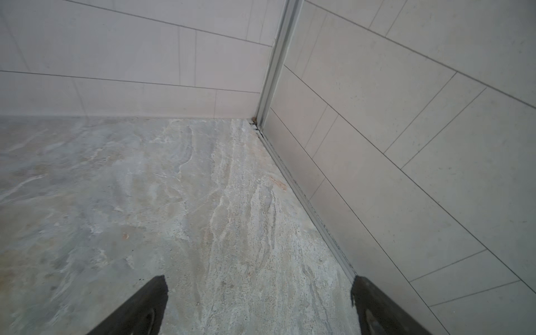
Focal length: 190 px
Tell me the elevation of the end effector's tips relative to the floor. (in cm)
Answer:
The drop is 20.0 cm.
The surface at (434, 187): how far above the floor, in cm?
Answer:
It's 17.2 cm up.
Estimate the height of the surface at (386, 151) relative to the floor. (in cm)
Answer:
Its height is 16.7 cm.
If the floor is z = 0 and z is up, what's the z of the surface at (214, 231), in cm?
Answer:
It's 0.0 cm up.
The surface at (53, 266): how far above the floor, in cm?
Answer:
Its height is 0.0 cm.
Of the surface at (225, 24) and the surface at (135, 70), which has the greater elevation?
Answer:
It's the surface at (225, 24).
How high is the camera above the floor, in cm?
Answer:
The camera is at 29.9 cm.
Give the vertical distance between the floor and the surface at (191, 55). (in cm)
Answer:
It's 14.3 cm up.
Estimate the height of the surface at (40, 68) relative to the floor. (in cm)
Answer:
It's 8.5 cm up.
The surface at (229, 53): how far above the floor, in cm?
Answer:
It's 16.0 cm up.
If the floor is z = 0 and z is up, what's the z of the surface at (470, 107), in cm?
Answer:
Its height is 26.3 cm.
